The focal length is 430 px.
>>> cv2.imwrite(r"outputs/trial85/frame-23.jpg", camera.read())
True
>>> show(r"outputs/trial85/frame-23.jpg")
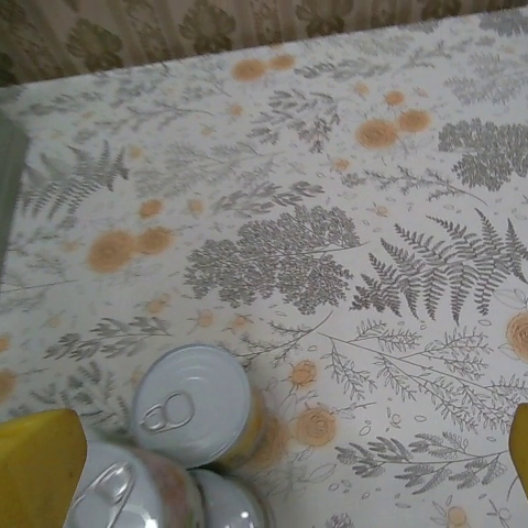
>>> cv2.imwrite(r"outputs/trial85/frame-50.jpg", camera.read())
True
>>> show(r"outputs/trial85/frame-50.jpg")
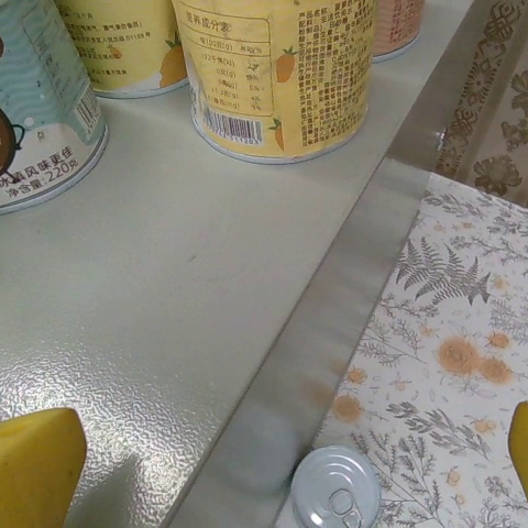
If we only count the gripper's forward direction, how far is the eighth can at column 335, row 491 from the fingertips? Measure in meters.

0.174

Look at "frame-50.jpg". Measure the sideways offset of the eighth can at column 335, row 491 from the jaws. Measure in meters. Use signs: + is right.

0.037

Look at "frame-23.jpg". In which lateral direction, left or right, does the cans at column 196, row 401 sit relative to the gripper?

left

